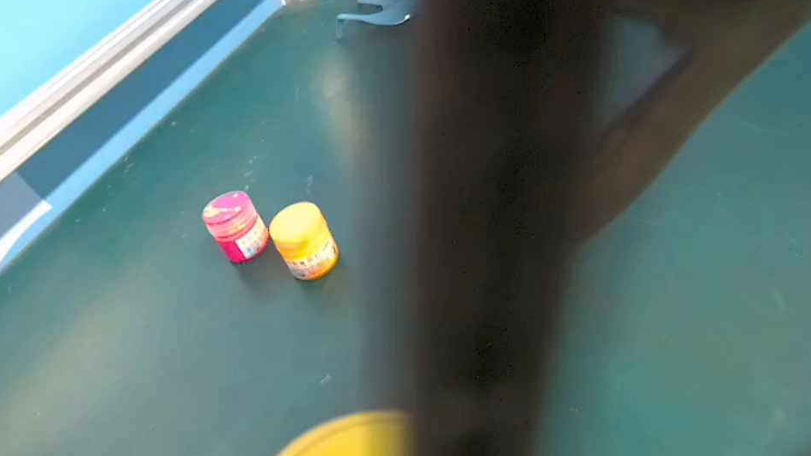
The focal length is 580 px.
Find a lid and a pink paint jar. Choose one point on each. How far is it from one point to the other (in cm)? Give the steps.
Lid: at (297, 223), depth: about 33.9 cm
Pink paint jar: at (234, 223), depth: about 37.2 cm
Gap across the image: about 4.6 cm
Depth gap = 37.2 - 33.9 = 3.3 cm
Total distance = sqrt(gap across the image^2 + depth gap^2) = sqrt(4.6^2 + 3.3^2) = 5.7 cm
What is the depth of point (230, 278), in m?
0.38
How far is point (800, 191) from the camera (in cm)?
28.8
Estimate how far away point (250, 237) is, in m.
0.38
